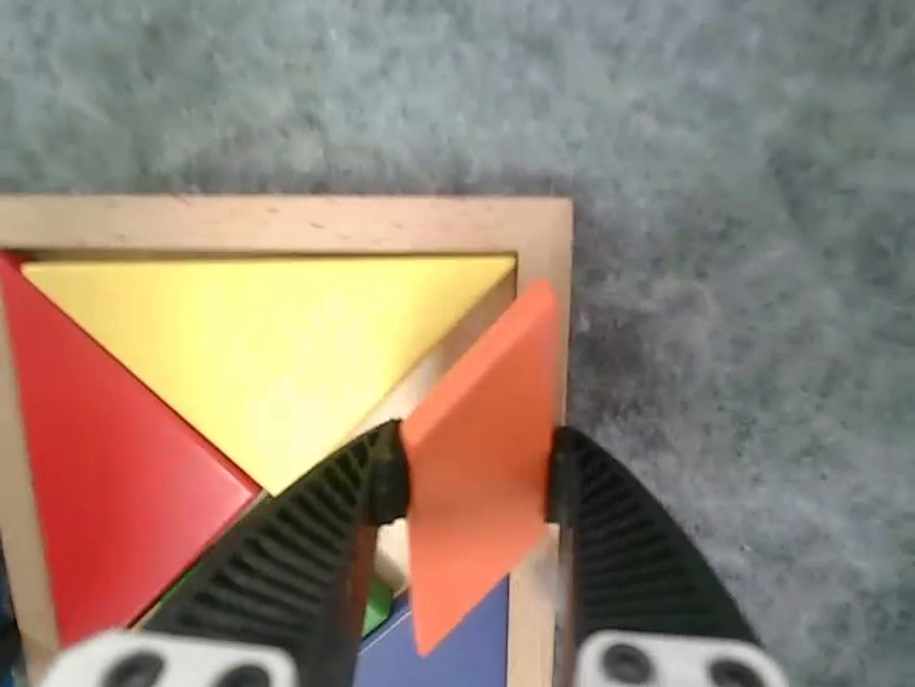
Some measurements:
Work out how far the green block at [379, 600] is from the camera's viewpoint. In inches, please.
5.5 inches
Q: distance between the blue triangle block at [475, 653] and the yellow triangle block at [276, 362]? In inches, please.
3.0 inches
